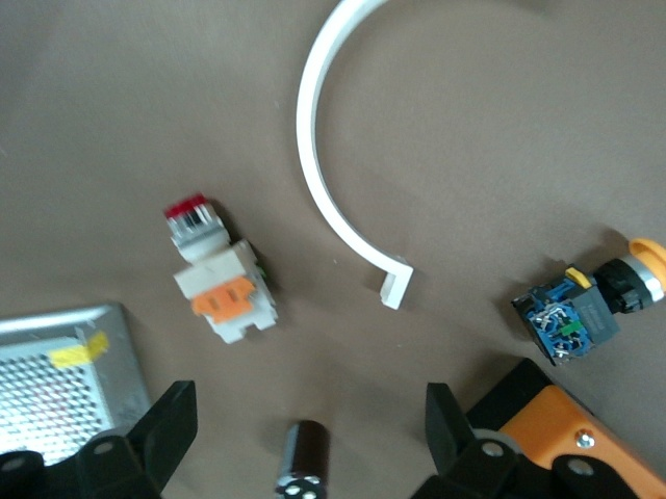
the spot at pixel (x=639, y=296) distance to camera: 21.2 centimeters
the spot at pixel (x=190, y=129) depth from viewpoint: 22.3 centimeters
distance camera to the spot at pixel (x=395, y=192): 22.7 centimeters
the spot at pixel (x=579, y=209) distance to camera: 22.7 centimeters
range to the spot at pixel (x=232, y=155): 22.6 centimeters
the spot at pixel (x=16, y=362) distance from viewpoint: 21.7 centimeters
